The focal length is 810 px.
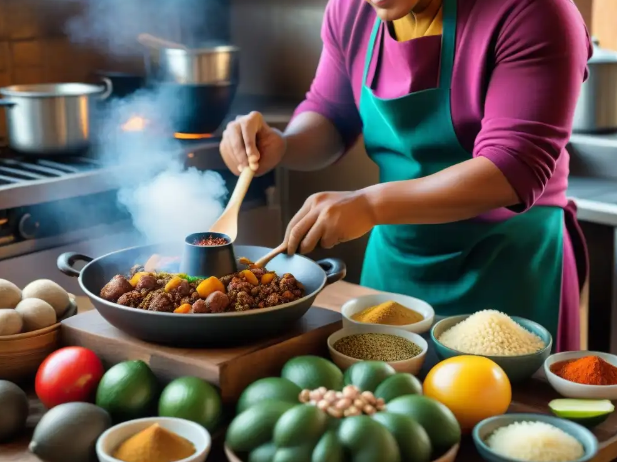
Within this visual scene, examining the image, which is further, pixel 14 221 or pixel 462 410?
pixel 14 221

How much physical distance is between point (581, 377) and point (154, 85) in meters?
1.92

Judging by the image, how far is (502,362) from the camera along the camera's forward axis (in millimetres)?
1238

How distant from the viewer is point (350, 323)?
4.56 feet

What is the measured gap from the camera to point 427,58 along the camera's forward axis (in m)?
1.71

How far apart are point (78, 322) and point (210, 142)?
1458 mm

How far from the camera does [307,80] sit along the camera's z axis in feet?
10.8

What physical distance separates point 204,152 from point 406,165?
38.7 inches

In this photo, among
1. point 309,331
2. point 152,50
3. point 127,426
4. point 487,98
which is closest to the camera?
point 127,426

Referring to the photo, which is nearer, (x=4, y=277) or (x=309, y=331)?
(x=309, y=331)

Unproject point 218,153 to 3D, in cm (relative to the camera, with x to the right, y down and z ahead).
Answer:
(-30, -26, 271)

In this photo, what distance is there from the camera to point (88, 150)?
8.60 feet

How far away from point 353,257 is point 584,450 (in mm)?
2071

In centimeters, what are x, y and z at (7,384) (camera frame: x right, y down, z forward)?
(-43, 22, 116)

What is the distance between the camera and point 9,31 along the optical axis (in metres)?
2.82

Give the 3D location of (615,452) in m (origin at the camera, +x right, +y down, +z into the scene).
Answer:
(0.42, 0.30, 1.10)

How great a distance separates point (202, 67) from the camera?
262 centimetres

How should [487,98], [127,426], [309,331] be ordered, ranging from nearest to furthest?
[127,426], [309,331], [487,98]

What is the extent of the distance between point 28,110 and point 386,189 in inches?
53.3

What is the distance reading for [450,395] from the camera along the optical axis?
1132mm

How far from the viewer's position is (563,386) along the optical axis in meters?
1.19

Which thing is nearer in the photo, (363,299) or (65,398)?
(65,398)

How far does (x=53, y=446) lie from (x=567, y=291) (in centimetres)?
132
